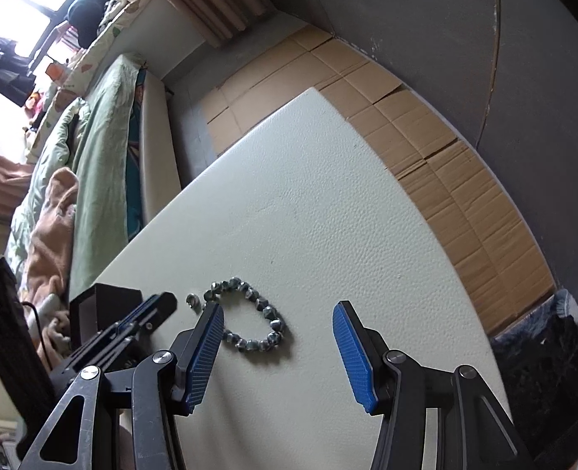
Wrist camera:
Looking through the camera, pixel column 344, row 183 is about 0.17 meters away.
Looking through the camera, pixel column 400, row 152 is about 0.60 meters away.
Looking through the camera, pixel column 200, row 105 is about 1.09 meters away.
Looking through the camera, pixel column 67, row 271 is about 0.38 meters away.
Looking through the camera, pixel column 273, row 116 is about 0.22 meters away.
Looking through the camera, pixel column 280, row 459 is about 0.14 meters away.
